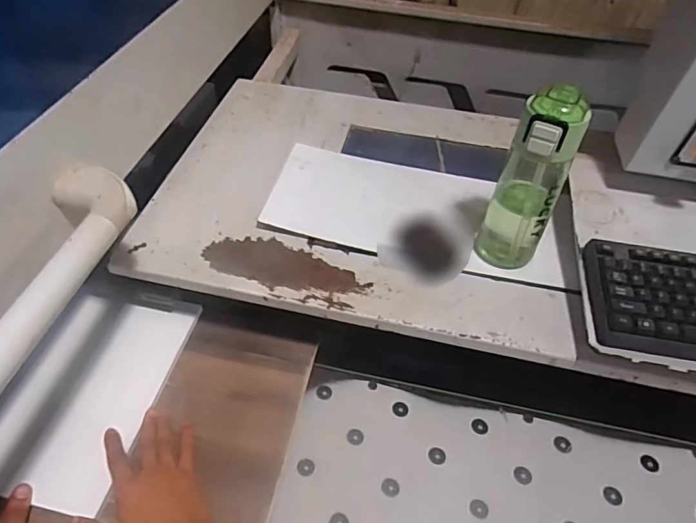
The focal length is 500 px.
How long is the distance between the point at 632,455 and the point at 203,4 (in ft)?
2.715

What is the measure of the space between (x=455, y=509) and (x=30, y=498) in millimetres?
467

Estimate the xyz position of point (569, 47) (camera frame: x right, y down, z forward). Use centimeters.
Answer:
(44.3, -43.0, 103.6)

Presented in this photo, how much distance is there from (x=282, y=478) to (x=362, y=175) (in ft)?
1.442

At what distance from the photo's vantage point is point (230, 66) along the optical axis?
111.8cm

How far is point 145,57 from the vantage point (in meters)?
0.619

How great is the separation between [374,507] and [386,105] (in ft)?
2.142

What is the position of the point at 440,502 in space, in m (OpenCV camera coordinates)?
(0.103, 0.272, 0.572)

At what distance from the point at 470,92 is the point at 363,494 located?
3.073 feet

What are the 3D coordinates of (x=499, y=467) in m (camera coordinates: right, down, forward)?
(0.180, 0.245, 0.610)

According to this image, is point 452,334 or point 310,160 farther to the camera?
point 310,160

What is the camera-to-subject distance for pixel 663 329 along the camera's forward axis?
549mm

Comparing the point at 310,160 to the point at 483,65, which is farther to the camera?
the point at 483,65

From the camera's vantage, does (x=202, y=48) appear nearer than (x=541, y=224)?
No

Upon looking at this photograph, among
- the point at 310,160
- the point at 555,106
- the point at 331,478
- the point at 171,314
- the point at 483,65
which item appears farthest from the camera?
the point at 483,65

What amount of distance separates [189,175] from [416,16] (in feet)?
2.105

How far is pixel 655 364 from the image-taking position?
53.7 centimetres

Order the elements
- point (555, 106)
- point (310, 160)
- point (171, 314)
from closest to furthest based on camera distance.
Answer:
1. point (555, 106)
2. point (171, 314)
3. point (310, 160)

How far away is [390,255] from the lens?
65.4cm

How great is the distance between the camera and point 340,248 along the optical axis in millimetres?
665

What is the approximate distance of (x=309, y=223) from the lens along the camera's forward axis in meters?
0.686

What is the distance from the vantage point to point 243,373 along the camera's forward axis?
661 millimetres

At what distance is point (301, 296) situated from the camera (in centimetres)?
61.0
